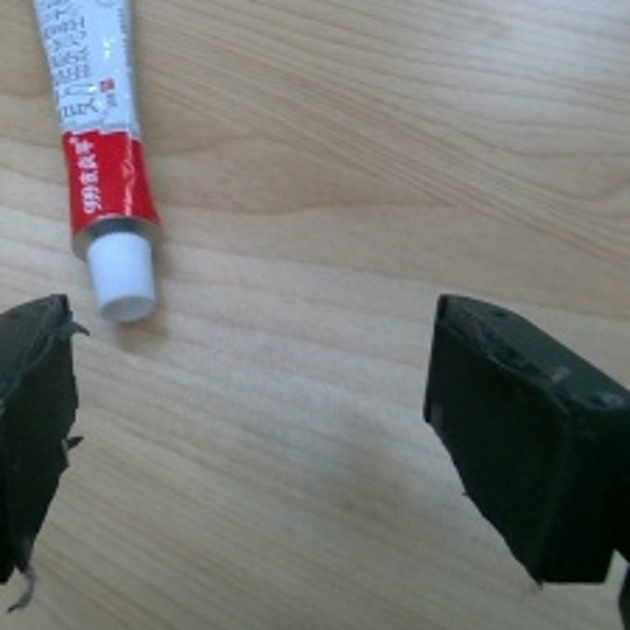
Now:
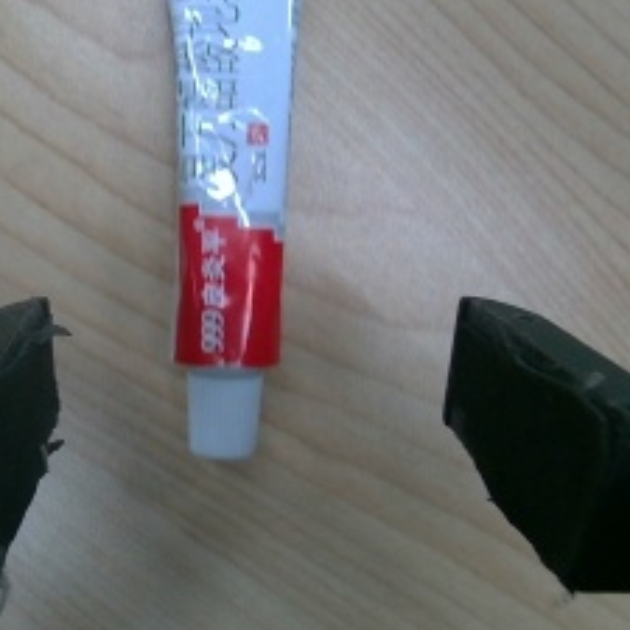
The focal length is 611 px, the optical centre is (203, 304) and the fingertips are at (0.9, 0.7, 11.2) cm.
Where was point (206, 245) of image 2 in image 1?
[80, 150]
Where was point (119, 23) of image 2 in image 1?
[17, 80]
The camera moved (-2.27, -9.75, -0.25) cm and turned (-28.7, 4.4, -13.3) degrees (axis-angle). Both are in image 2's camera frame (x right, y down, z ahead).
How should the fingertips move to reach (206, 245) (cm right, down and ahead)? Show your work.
In image 1: (80, 150)
Lens distortion: small
With the camera's turn undone = (80, 150) rotated by (28.7, -4.4, 13.3) degrees = (76, -314)
Disparity in y = -314 − 245 = -559 px
Pixels from centre = -314 − 304 = -618 px
Depth = (focal length × move down − pixels from centre × move ahead) / disparity = (611 × (-9.75) − (-618) × (-0.25)) / (-559) = (-5957.25 − 154.5) / (-559) = -6111.75 / (-559) = 10.9 cm
Right of the camera = (x − centre x) × depth / focal length = (206 − 203) × 10.9 / 611 = 0.1 cm
Down from the camera = (y − centre y) × depth / focal length = (245 − 304) × 10.9 / 611 = -1.1 cm
Offset = (right, down, depth) − fingertips = (0.1, -1.1, 10.9) − (0.9, 0.7, 11.2) = (-0.8, -1.8, -0.3) cm
Between the fingers? maybe
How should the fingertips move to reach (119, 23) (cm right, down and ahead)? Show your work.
In image 1: (17, 80)
Lens distortion: small
With the camera's turn undone = (17, 80) rotated by (28.7, -4.4, 13.3) degrees = (-3, -485)
Disparity in y = -485 − 23 = -508 px
Pixels from centre = -485 − 304 = -789 px
Depth = (focal length × move down − pixels from centre × move ahead) / disparity = (611 × (-9.75) − (-789) × (-0.25)) / (-508) = (-5957.25 − 197.25) / (-508) = -6154.5 / (-508) = 12.1 cm
Right of the camera = (x − centre x) × depth / focal length = (119 − 203) × 12.1 / 611 = -1.7 cm
Down from the camera = (y − centre y) × depth / focal length = (23 − 304) × 12.1 / 611 = -5.6 cm
Offset = (right, down, depth) − fingertips = (-1.7, -5.6, 12.1) − (0.9, 0.7, 11.2) = (-2.6, -6.3, 0.9) cm
Between the fingers? no
